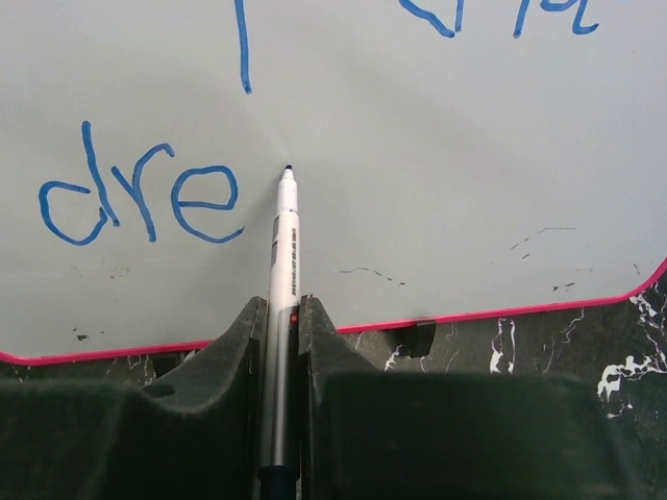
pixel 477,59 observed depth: 18cm
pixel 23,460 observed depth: 3cm
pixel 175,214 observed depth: 20cm
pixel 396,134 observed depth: 20cm
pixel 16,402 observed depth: 3cm
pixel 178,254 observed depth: 22cm
